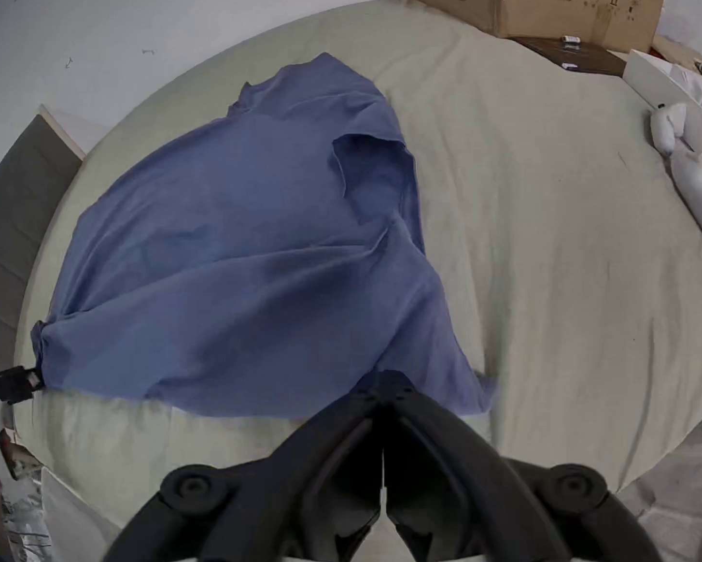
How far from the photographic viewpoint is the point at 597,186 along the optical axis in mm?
161

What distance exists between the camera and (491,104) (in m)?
0.226

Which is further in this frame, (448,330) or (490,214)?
(490,214)

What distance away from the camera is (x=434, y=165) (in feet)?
0.677

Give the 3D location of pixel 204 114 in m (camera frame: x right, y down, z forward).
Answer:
(-0.264, -0.282, 0.380)

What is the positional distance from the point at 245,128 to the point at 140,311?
0.252 meters

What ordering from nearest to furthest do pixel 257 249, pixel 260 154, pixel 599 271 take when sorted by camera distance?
pixel 599 271
pixel 257 249
pixel 260 154

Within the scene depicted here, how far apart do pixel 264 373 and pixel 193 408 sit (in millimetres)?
72

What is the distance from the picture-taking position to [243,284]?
0.666ft

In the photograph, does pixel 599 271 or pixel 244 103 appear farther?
pixel 244 103

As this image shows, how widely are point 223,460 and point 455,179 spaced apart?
27.3 centimetres

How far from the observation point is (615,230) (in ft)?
0.472

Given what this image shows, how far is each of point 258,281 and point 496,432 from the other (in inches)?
7.34

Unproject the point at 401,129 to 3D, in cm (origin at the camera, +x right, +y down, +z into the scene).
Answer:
(4.7, -14.5, 23.4)

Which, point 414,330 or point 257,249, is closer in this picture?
point 414,330

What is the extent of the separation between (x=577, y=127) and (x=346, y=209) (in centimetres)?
26.4

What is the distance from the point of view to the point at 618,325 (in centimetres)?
12.1

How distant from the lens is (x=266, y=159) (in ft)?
0.858

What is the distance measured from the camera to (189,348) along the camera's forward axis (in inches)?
7.64

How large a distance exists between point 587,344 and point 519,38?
1.755 feet

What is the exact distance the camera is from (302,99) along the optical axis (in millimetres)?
303

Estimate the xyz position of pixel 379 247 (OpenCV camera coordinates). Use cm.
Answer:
(1.9, -2.3, 18.5)

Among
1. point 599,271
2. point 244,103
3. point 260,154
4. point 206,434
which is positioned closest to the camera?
point 599,271
